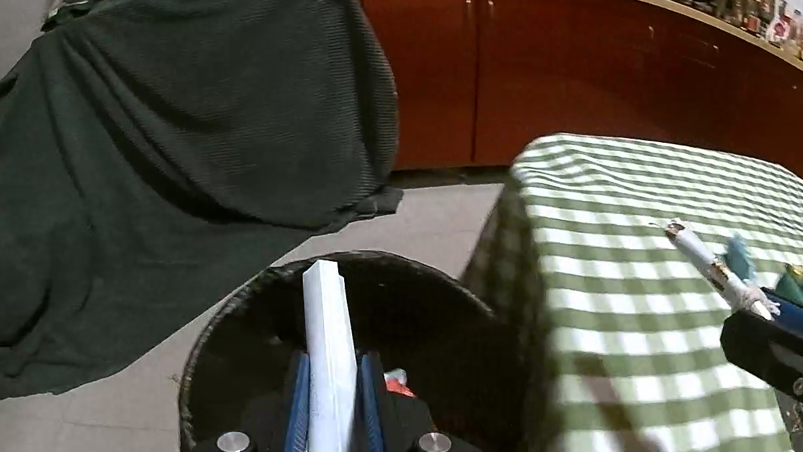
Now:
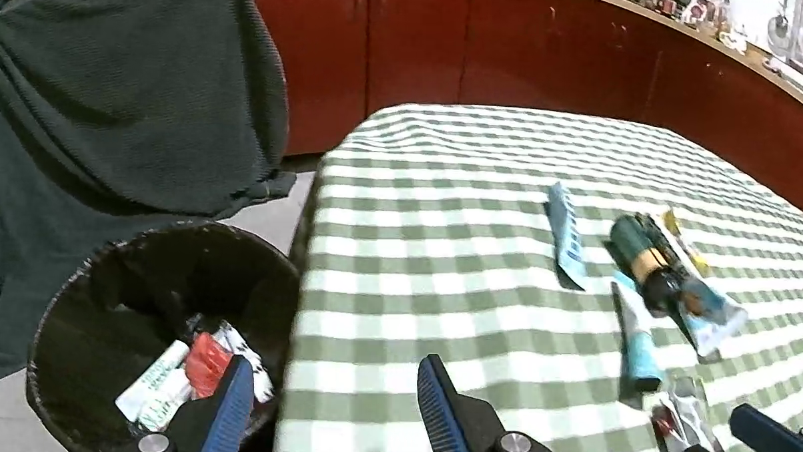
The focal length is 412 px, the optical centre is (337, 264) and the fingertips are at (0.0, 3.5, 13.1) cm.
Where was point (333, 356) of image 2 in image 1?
[602, 424]
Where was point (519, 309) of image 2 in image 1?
[731, 367]
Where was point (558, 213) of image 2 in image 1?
[740, 267]
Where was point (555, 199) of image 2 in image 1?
[737, 252]
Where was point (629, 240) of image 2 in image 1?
[797, 297]
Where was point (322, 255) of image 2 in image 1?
[565, 310]
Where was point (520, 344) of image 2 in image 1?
[736, 402]
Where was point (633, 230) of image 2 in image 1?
[797, 285]
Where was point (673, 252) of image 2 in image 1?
out of view
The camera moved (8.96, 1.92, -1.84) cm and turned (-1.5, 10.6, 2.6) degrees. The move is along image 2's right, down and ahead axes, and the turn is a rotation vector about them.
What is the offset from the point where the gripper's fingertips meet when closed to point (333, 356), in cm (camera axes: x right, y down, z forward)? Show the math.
In image 1: (602, 424)
Lens distortion: too large to triangulate
Estimated depth: about 17.7 cm
Right of the camera: about -0.1 cm
Down from the camera: about 4.1 cm
From the fingertips = (right, down, depth) - fingertips = (-0.1, 4.1, 17.7) - (0.0, 3.5, 13.1) = (-0.1, 0.6, 4.6) cm
Between the fingers? no
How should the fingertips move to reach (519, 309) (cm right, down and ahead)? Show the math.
In image 1: (731, 367)
Lens distortion: too large to triangulate
Estimated depth: about 19.2 cm
Right of the camera: about 9.2 cm
Down from the camera: about 2.3 cm
From the fingertips = (right, down, depth) - fingertips = (9.2, 2.3, 19.2) - (0.0, 3.5, 13.1) = (9.2, -1.2, 6.1) cm
Between the fingers? no
